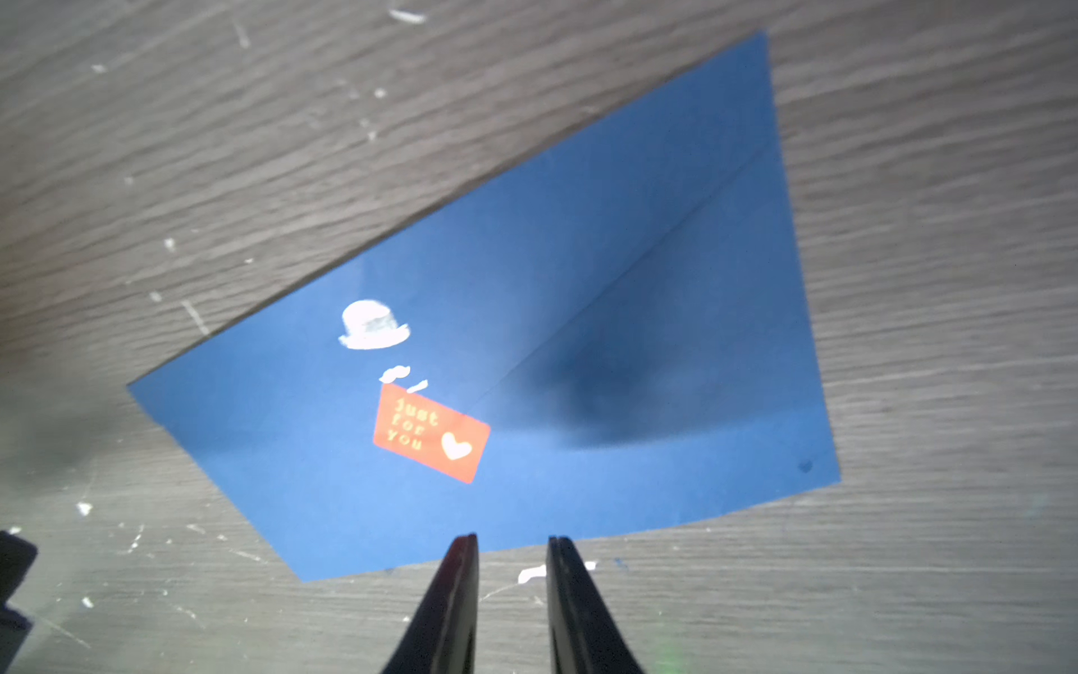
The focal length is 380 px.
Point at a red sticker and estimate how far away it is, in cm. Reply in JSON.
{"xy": [431, 433], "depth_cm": 12.7}
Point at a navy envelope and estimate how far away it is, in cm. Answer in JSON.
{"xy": [612, 263], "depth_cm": 9.2}
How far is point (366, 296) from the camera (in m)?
0.109
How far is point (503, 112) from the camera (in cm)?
8.3
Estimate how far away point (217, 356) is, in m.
0.130
